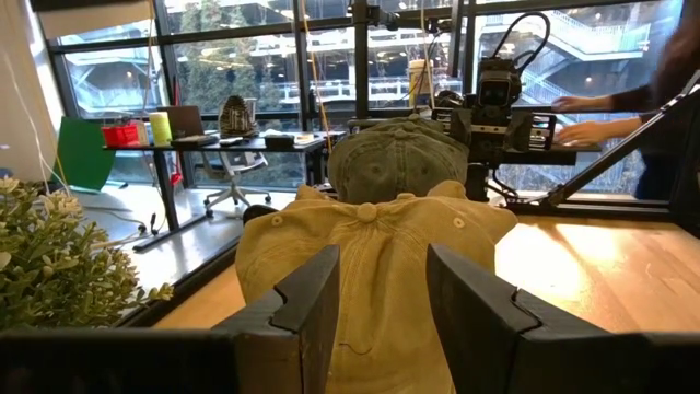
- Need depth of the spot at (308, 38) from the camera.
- About 344.1 centimetres.
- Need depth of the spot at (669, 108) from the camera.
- About 59.9 centimetres.
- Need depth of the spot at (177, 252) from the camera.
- About 272.1 centimetres.
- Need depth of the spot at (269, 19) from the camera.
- About 358.2 centimetres.
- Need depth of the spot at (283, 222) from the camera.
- About 29.4 centimetres.
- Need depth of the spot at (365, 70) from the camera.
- About 124.4 centimetres.
